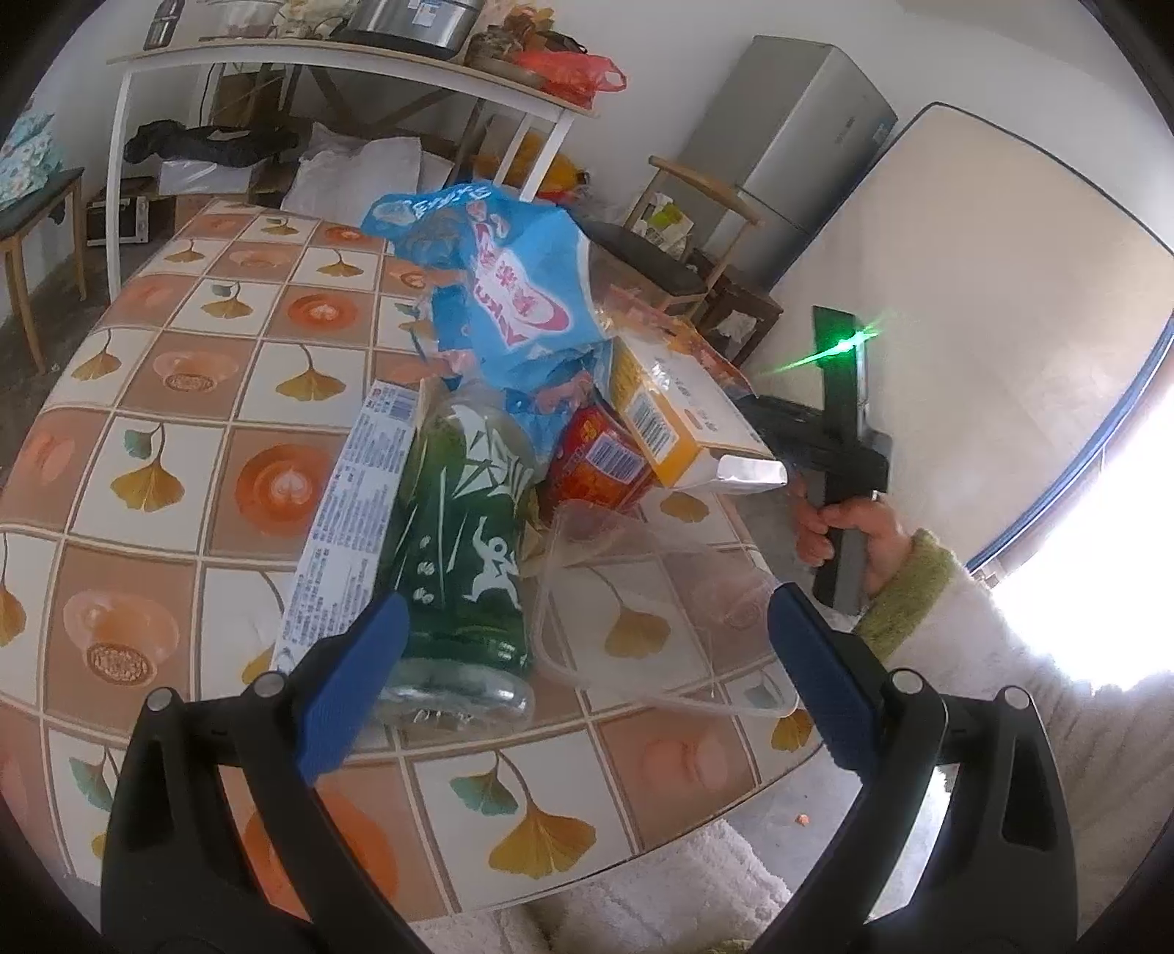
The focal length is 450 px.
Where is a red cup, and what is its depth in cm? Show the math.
Pixel: (602, 463)
Edges: (566, 431), (619, 509)
Span in the image = √((619 − 566)² + (509 − 431)²) = 94 px
Actual span ≈ 5.5 cm
Distance from the camera = focal length × actual span ÷ span in the image = 450 × 5.5 ÷ 94 = 26.3 cm
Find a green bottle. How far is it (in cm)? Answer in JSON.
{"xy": [470, 529], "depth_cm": 18.2}
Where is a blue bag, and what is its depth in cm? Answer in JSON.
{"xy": [507, 294], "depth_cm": 18.3}
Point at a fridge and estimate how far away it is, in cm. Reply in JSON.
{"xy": [793, 147], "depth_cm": 144.0}
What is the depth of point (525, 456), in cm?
23.7
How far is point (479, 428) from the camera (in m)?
0.223
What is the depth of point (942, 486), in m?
1.175
